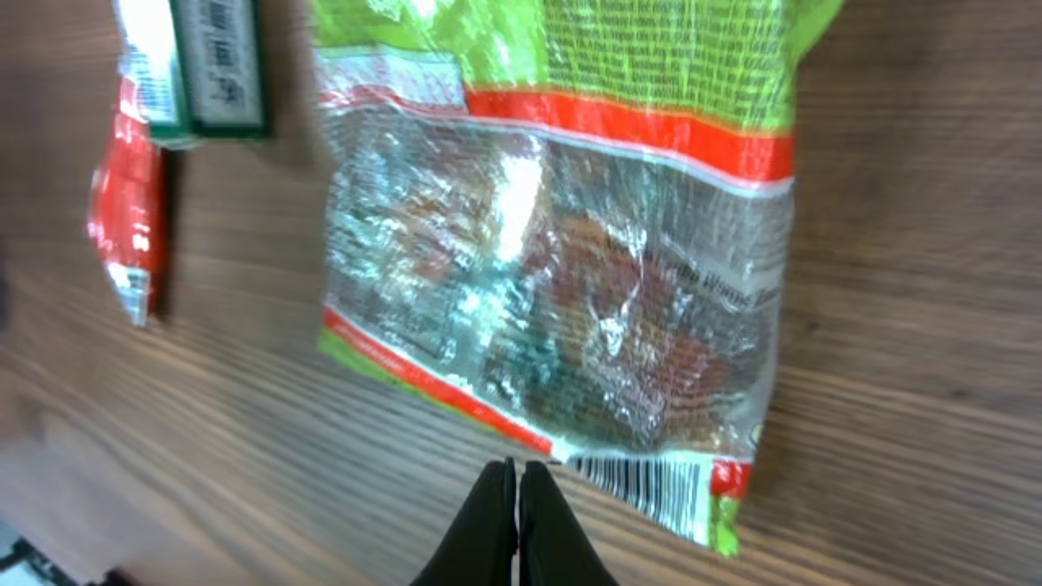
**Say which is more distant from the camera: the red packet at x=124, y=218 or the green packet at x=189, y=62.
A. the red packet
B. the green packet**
A.

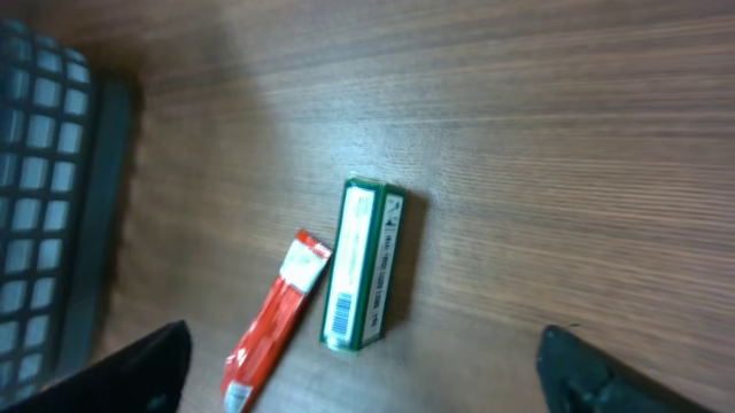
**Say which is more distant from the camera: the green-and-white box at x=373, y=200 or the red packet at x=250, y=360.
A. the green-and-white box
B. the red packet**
B.

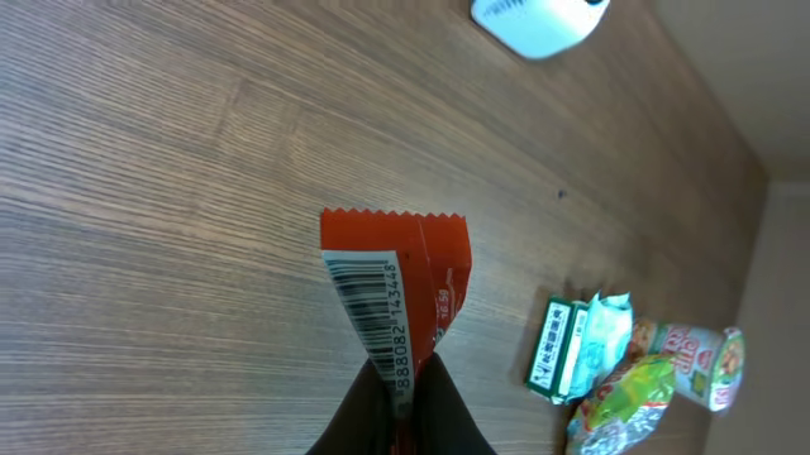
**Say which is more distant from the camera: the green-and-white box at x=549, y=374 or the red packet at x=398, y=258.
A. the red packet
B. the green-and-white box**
B.

